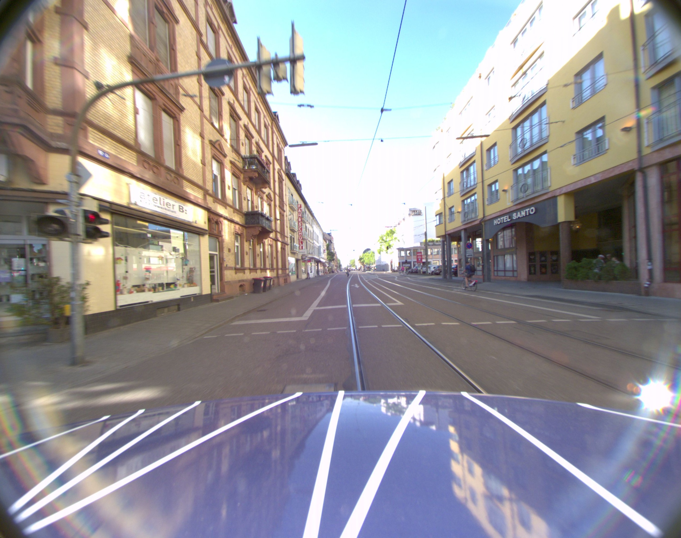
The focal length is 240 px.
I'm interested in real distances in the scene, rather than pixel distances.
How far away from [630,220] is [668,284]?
438cm

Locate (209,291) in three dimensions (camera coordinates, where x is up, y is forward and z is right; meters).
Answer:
(-0.94, 11.30, -6.26)

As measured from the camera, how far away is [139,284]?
8306 millimetres

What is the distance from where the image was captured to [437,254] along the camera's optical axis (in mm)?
60874

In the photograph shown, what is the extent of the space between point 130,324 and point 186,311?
249 cm

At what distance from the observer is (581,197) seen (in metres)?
13.3

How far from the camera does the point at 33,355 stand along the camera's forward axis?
499cm

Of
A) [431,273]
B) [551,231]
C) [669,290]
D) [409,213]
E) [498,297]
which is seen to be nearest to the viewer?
[669,290]

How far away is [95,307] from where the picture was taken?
6195 millimetres

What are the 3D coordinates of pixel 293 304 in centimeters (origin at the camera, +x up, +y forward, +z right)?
(-173, 1265, -254)

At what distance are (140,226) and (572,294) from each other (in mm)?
18118

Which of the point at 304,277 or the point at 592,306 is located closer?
the point at 592,306

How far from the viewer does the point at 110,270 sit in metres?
6.49

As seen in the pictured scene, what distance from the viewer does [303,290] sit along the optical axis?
20.6 metres

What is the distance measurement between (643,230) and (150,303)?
18031mm

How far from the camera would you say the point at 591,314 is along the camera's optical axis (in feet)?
25.1

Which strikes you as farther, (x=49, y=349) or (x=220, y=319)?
(x=220, y=319)

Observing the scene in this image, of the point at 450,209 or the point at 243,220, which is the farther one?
the point at 450,209

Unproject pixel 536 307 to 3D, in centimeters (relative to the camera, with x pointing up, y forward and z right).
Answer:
(-135, 897, 732)

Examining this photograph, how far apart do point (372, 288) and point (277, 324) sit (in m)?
11.9

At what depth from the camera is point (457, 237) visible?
29.6 meters

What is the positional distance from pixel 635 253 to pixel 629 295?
2858mm

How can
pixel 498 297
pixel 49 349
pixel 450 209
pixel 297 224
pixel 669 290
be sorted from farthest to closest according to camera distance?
1. pixel 297 224
2. pixel 450 209
3. pixel 498 297
4. pixel 669 290
5. pixel 49 349
